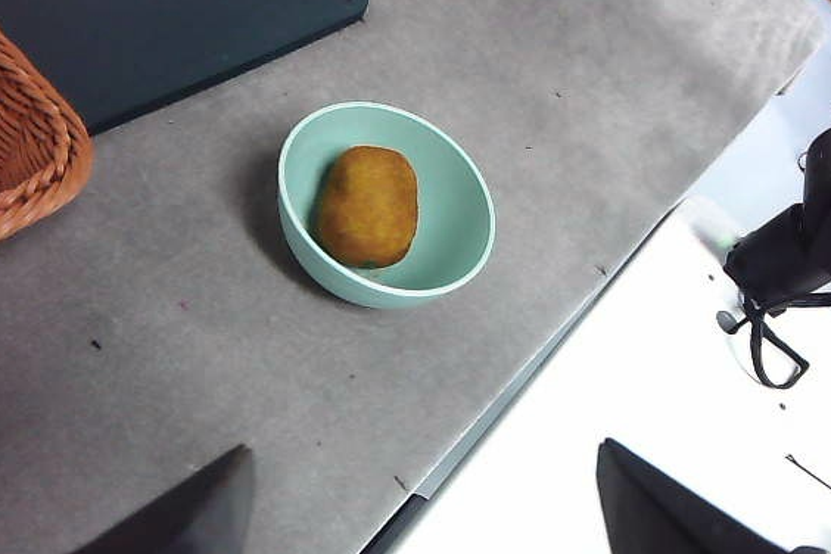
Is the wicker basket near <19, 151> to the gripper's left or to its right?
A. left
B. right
A. left
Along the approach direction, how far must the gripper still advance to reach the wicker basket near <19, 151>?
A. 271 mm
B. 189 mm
B. 189 mm
